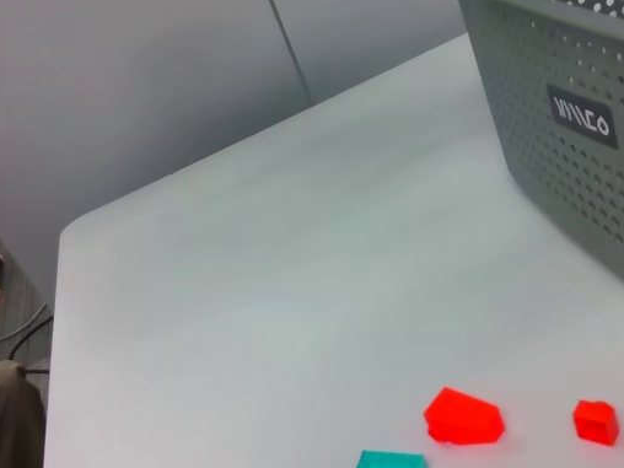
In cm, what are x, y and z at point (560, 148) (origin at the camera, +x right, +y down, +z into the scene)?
(13.5, -4.7, 40.0)

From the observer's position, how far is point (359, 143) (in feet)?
2.25

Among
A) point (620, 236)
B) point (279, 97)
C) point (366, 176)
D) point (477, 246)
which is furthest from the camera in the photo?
point (279, 97)

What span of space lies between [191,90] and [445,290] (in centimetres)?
48.8

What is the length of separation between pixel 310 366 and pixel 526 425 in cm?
14.3

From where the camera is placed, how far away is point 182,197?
739 millimetres

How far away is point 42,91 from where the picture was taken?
32.50 inches

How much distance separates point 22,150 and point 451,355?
2.031 ft

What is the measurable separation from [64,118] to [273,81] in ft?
0.77

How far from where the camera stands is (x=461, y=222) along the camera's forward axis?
20.31 inches

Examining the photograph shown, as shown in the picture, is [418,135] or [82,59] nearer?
[418,135]

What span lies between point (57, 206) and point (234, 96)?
0.25 m

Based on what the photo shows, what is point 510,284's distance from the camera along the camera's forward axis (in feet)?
1.46

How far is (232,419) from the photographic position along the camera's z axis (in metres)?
0.44

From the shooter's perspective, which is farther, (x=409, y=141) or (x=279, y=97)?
(x=279, y=97)

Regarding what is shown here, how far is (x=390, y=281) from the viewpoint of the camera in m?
0.49

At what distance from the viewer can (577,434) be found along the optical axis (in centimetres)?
34.0

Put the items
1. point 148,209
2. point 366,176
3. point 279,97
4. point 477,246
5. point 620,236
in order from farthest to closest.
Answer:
point 279,97 > point 148,209 > point 366,176 > point 477,246 > point 620,236

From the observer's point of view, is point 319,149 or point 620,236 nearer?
point 620,236

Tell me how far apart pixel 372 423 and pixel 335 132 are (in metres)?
0.39

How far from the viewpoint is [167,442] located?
1.460 feet

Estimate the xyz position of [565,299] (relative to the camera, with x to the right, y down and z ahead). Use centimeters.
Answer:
(14.3, 3.7, 41.6)

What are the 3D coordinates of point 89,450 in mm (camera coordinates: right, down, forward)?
(-137, 134, 468)
